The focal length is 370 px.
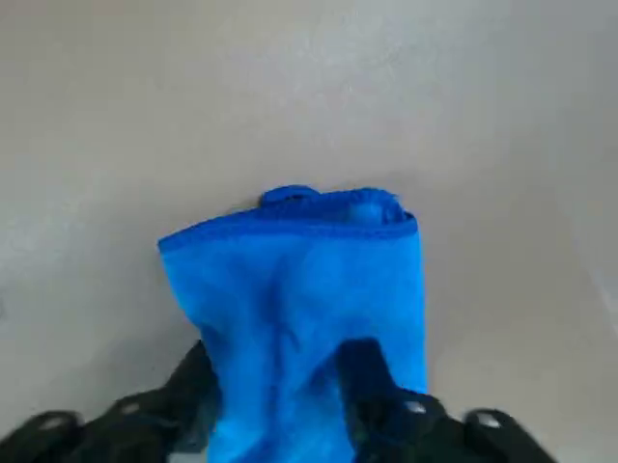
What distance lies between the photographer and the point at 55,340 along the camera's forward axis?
0.564 ft

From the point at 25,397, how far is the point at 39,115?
13.1cm

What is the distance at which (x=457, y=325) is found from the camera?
18.8 cm

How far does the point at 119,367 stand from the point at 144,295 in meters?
0.039

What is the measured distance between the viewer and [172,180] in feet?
0.534

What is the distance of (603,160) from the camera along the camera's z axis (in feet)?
0.586

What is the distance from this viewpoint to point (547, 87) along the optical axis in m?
0.170

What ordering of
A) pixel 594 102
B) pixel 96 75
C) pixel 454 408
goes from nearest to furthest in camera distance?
pixel 96 75
pixel 594 102
pixel 454 408

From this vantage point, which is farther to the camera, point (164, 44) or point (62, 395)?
point (62, 395)

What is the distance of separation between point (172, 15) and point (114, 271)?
0.112 metres

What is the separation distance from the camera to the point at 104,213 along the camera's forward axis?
0.535ft

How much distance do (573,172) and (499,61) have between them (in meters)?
0.065

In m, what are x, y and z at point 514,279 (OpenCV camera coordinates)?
(0.101, 0.022, 0.186)

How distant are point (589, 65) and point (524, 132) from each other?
4.1cm

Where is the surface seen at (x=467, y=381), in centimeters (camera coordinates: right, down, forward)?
(8.2, 7.7, 19.5)

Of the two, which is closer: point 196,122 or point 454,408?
point 196,122

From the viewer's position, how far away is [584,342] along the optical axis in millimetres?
197

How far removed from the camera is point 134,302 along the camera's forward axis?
6.74 inches

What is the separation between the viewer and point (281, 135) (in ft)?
0.536

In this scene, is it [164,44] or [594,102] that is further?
[594,102]

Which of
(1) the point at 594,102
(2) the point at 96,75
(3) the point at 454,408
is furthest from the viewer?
(3) the point at 454,408

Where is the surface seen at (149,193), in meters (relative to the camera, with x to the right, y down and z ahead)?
(-0.071, -0.018, 0.163)

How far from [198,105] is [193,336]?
0.105 m
